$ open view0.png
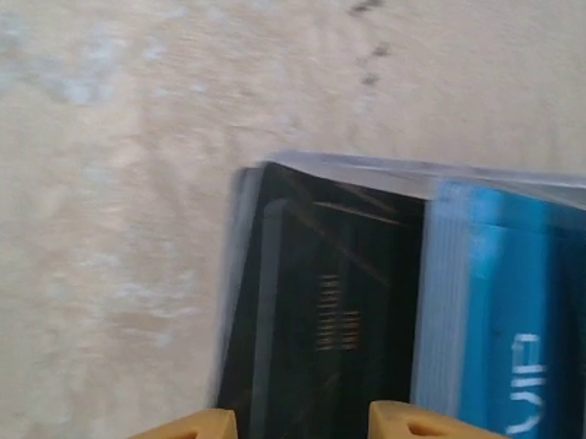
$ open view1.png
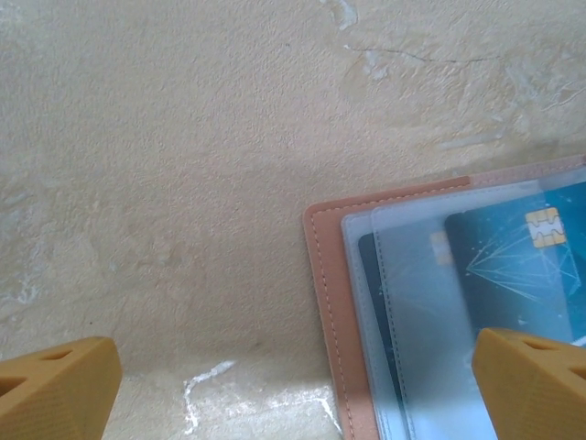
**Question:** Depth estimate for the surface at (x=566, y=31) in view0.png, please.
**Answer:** 16.4 cm

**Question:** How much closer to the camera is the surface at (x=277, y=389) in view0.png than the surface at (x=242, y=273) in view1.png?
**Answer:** 2.6 cm

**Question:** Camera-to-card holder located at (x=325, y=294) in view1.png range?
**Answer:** 12.4 cm

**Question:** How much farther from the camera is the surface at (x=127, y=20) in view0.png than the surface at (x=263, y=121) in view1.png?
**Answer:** 7.2 cm

